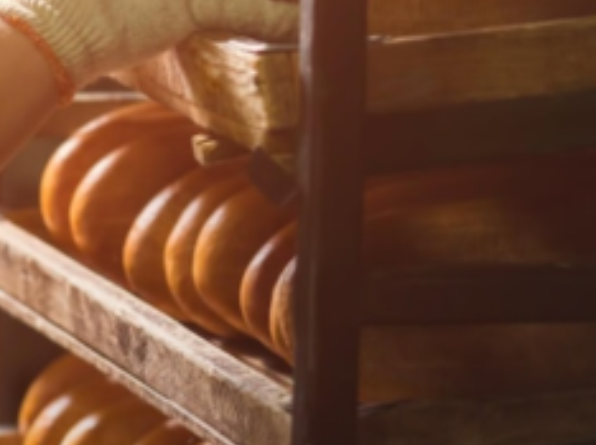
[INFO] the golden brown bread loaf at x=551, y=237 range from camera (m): 1.6
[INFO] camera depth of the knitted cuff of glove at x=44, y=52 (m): 1.6
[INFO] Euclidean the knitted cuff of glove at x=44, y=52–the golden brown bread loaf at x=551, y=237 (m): 0.3
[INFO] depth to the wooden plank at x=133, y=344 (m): 1.7
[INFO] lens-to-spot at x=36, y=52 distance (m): 1.6
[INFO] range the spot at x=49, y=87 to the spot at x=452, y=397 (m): 0.3
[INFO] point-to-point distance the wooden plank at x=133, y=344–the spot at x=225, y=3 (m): 0.3
